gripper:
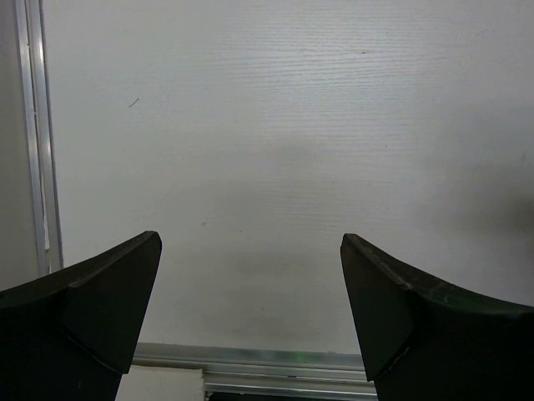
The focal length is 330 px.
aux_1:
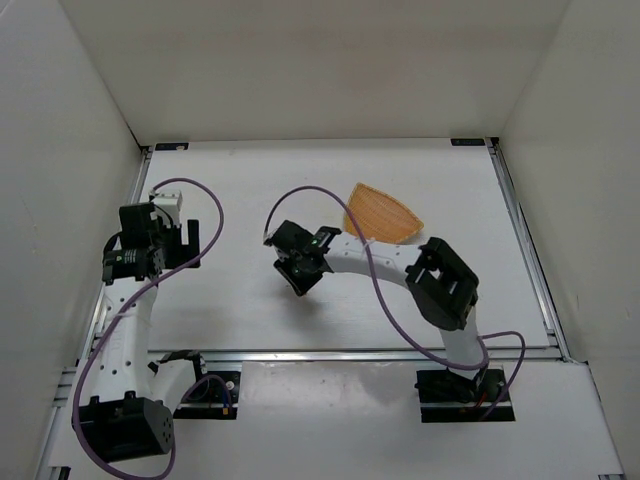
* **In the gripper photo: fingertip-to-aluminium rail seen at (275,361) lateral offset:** Right 2.1 cm
